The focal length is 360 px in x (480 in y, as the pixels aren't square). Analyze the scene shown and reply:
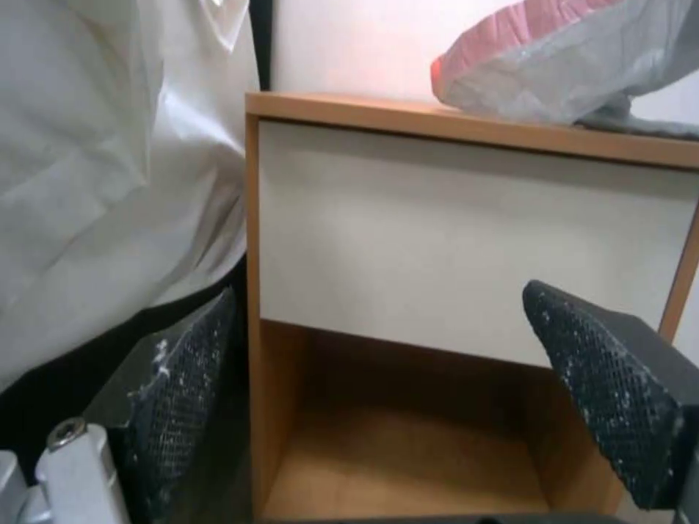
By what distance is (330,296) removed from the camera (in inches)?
13.96

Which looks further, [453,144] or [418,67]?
[418,67]

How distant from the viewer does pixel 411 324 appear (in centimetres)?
35.1

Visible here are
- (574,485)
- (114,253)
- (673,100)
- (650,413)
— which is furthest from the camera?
(673,100)

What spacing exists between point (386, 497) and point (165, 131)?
42.8cm

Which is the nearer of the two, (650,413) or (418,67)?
(650,413)

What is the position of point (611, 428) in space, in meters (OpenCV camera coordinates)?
(0.064, 0.031, 0.085)

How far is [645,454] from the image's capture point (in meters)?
0.076

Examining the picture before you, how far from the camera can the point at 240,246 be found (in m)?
0.428

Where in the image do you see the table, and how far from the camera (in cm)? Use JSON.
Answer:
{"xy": [468, 136], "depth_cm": 28.9}

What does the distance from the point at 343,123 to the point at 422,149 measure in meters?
0.070

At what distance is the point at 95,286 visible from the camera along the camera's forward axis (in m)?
0.250

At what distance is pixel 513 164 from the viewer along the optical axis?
0.985 feet

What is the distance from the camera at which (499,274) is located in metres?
0.327

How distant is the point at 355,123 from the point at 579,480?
417mm

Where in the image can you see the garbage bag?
(579, 64)

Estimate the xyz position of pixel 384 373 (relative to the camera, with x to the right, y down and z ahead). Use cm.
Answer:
(6.8, 16.2, 68.6)

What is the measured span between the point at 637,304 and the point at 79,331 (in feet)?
1.484

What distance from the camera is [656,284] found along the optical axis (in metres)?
0.309
